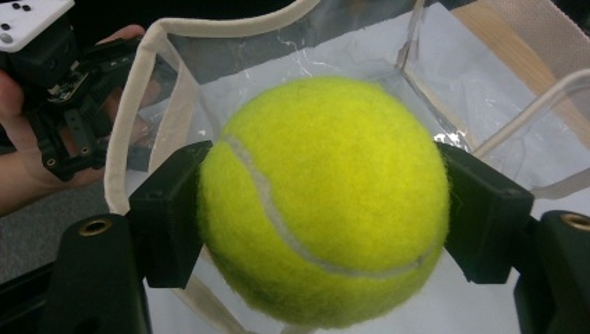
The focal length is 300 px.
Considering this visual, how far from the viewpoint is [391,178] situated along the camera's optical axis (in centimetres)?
6.8

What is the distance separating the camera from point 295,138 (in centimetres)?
7.1

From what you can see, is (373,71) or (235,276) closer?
(235,276)

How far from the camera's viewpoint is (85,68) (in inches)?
9.85

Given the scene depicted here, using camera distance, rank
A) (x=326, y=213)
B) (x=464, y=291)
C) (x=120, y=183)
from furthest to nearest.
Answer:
(x=464, y=291)
(x=120, y=183)
(x=326, y=213)

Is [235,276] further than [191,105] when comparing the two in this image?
No

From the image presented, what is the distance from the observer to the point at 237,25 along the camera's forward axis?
0.543 feet

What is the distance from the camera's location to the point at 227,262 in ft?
0.246

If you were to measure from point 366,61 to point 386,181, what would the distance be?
1.190 ft

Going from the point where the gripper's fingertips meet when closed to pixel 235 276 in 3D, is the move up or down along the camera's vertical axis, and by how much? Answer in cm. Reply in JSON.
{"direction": "down", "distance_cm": 2.1}

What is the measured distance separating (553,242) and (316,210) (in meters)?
0.048

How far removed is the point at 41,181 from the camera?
0.282m

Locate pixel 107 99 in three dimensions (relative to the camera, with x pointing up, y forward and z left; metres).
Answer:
(0.059, 0.262, 0.163)

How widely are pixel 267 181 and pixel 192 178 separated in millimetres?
27

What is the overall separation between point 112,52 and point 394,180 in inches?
11.33

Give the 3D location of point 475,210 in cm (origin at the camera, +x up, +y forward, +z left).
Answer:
(-1.2, 7.9, -4.7)

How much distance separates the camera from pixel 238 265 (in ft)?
0.237

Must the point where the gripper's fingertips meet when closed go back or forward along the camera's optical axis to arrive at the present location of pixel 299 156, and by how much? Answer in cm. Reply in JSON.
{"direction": "back", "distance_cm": 4.3}

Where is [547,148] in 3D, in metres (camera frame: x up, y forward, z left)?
(0.020, 0.322, -0.272)

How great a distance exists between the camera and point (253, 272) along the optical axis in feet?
0.231

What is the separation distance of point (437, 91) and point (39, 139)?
37.3cm

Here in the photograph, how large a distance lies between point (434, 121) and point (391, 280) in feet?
1.021

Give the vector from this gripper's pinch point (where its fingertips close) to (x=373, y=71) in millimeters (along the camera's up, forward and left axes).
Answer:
(127, 271, -92)

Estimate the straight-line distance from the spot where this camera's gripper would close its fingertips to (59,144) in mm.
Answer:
211

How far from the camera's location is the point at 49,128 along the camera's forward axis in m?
0.220

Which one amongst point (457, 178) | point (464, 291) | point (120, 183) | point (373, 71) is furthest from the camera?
point (373, 71)
